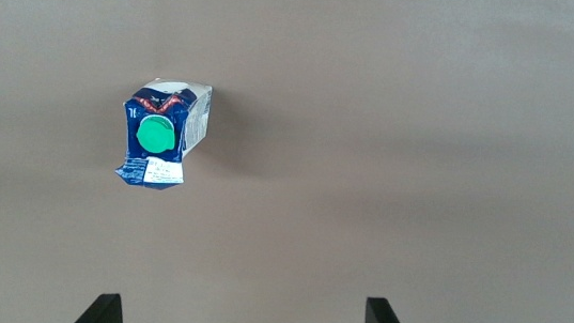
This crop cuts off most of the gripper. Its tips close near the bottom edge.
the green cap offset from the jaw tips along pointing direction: 21 cm.
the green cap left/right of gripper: Left.
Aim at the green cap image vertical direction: Up.
